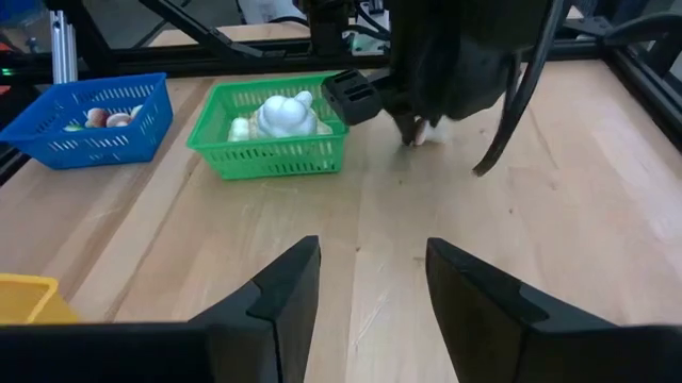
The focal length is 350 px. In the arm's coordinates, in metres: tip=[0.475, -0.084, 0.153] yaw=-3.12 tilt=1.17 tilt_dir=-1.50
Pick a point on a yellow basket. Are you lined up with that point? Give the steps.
Yellow basket: pixel (44, 306)
Spot straight below the gripper: below the image
Offset right in the image ≈ -0.213 m
Offset up in the image ≈ 0.040 m
Image right, in the arm's axes = (cos(yaw), sin(yaw)) = (cos(-3.12), sin(-3.12)) = (-1.000, -0.022)
Image up, in the arm's axes = (-sin(yaw), cos(yaw)) = (0.022, -1.000)
Move = offset right × image right + offset up × image up = -0.213 × (-1.000, -0.022) + 0.040 × (0.022, -1.000) = (0.214, -0.035) m
Target = tip + move = (0.475, -0.084) + (0.214, -0.035) = (0.689, -0.119) m
Length of the move = √(0.214² + (-0.035)²) = 0.217 m
Lined up (within 0.02 m)? 0.217 ≥ 0.02, so no
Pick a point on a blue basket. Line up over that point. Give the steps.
Blue basket: pixel (93, 147)
Spot straight below the gripper: below the image
Offset right in the image ≈ -0.301 m
Offset up in the image ≈ 0.241 m
Image right, in the arm's axes = (cos(yaw), sin(yaw)) = (cos(-3.12), sin(-3.12)) = (-1.000, -0.022)
Image up, in the arm's axes = (-sin(yaw), cos(yaw)) = (0.022, -1.000)
Move = offset right × image right + offset up × image up = -0.301 × (-1.000, -0.022) + 0.241 × (0.022, -1.000) = (0.306, -0.234) m
Target = tip + move = (0.475, -0.084) + (0.306, -0.234) = (0.781, -0.318) m
Length of the move = √(0.306² + (-0.234)²) = 0.385 m
Already lined up (within 0.02 m)? 0.385 ≥ 0.02, so no
